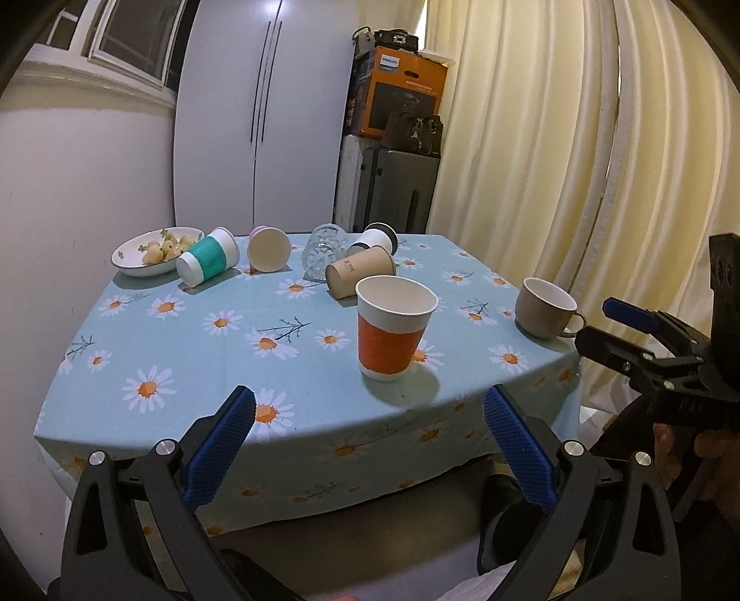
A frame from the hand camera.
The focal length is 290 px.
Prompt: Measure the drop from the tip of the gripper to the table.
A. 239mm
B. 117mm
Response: B.

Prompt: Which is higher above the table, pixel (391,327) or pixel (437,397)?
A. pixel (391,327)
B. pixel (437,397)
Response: A.

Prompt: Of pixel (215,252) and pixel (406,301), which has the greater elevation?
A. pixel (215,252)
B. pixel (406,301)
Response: B.

